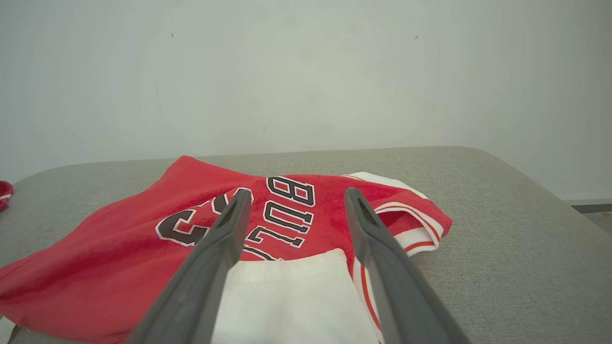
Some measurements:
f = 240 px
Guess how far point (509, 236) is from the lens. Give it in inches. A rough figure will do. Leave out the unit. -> 10
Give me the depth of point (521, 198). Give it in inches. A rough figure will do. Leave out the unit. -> 13
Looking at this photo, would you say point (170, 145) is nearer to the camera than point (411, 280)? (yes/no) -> No.
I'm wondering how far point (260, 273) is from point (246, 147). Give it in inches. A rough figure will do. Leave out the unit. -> 21
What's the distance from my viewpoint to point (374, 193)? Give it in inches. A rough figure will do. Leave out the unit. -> 10
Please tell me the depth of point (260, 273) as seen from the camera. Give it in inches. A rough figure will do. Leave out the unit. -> 9
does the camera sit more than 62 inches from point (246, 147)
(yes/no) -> No.
